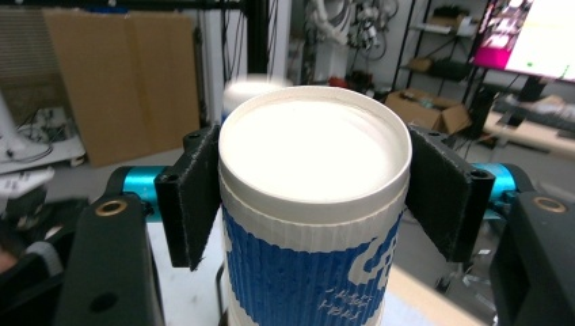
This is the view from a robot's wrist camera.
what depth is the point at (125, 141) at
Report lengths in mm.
1966
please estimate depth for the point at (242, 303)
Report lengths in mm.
103
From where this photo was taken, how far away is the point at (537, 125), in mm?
1202
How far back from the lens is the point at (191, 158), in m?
0.083
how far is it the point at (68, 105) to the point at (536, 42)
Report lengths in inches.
114.7
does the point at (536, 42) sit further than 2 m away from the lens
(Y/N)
N
